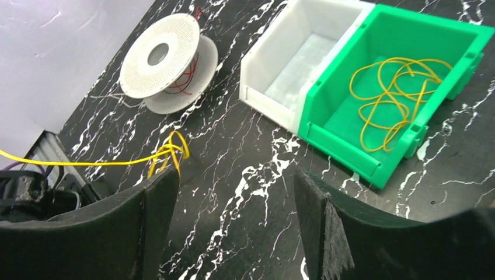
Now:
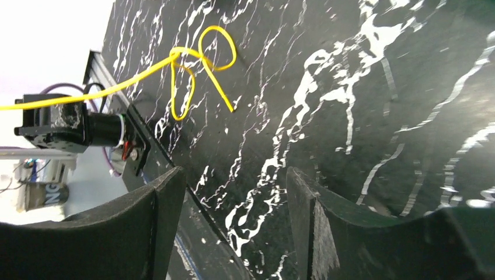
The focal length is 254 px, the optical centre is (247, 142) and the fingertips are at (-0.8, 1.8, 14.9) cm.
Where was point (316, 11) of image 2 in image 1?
[249, 144]
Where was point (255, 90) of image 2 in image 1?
[209, 185]
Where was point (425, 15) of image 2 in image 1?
[299, 158]
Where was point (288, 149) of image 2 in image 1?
[230, 224]
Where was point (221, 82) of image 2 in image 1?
[183, 176]
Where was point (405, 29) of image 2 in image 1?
[291, 163]
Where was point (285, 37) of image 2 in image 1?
[231, 155]
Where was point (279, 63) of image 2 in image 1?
[226, 170]
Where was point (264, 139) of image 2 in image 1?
[214, 217]
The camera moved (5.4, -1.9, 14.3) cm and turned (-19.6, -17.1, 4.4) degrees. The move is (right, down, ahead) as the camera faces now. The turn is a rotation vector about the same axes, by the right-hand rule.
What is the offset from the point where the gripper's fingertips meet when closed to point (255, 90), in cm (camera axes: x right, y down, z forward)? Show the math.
Match in image 1: (209, 185)
Lens distortion: small
Without the rotation = (209, 185) rotated by (19.6, 17.1, -4.4) degrees = (286, 97)
Disparity in x = 286 − 255 = 31 px
Pixels from centre = 286 − 247 = 39 px
Depth = (focal length × move right − pixels from centre × move ahead) ÷ disparity = (254 × 5.4 − 39 × 14.3) ÷ 31 = (1371.6 − 557.7) ÷ 31 = 813.9 ÷ 31 = 26.3 cm
Right of the camera = (x − centre x) × depth ÷ focal length = (255 − 247) × 26.3 ÷ 254 = 0.8 cm
Down from the camera = (y − centre y) × depth ÷ focal length = (90 − 142) × 26.3 ÷ 254 = -5.4 cm
From the fingertips = (right, down, depth) − fingertips = (0.8, -5.4, 26.3) − (-0.8, 1.8, 14.9) = (1.6, -7.2, 11.4) cm
Between the fingers? no
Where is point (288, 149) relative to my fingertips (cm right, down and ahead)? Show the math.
Match in image 1: (230, 224)
Lens distortion: small
Without the rotation = (230, 224) rotated by (19.6, 17.1, -4.4) degrees = (309, 133)
Disparity in x = 309 − 288 = 21 px
Pixels from centre = 309 − 247 = 62 px
Depth = (focal length × move right − pixels from centre × move ahead) ÷ disparity = (254 × 5.4 − 62 × 14.3) ÷ 21 = (1371.6 − 886.6) ÷ 21 = 485 ÷ 21 = 23.1 cm
Right of the camera = (x − centre x) × depth ÷ focal length = (288 − 247) × 23.1 ÷ 254 = 3.7 cm
Down from the camera = (y − centre y) × depth ÷ focal length = (149 − 142) × 23.1 ÷ 254 = 0.6 cm
From the fingertips = (right, down, depth) − fingertips = (3.7, 0.6, 23.1) − (-0.8, 1.8, 14.9) = (4.5, -1.2, 8.2) cm
Between the fingers? no
